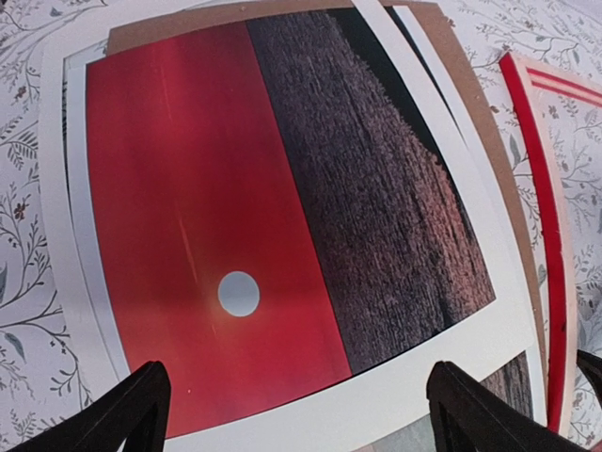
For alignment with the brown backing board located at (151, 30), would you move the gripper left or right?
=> left
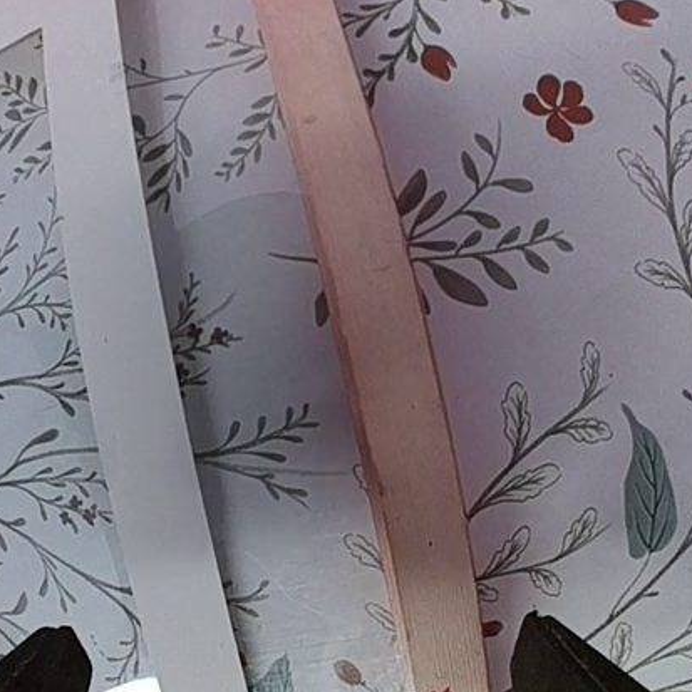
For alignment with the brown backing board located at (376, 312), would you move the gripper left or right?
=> right
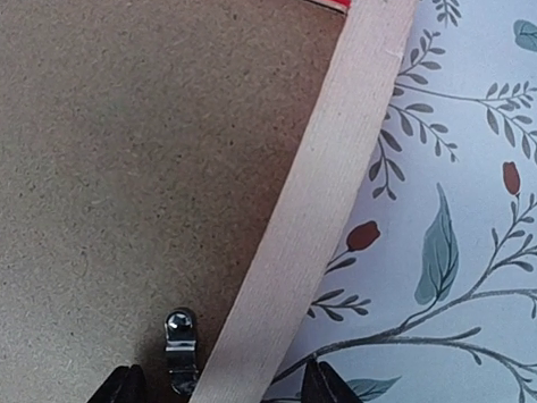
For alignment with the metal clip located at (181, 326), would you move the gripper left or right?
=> left
